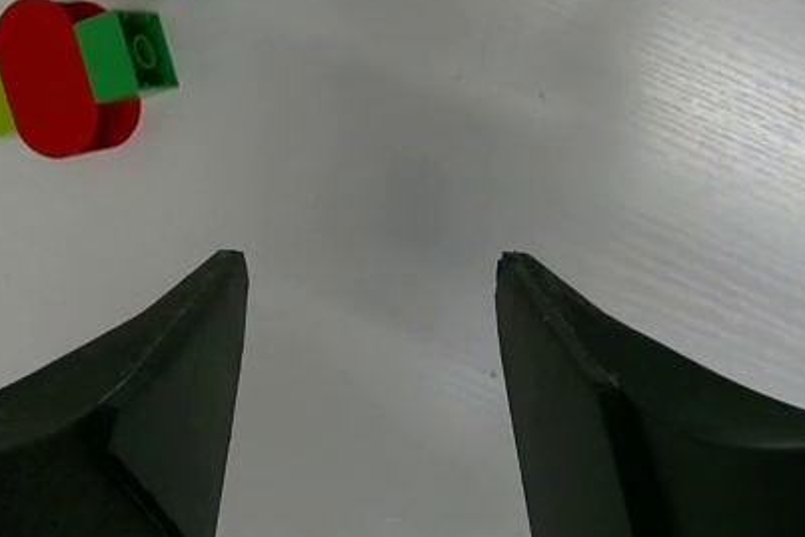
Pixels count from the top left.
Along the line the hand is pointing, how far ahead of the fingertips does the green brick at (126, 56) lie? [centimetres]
Roughly 13.7 centimetres
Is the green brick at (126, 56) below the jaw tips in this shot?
No
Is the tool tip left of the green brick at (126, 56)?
No
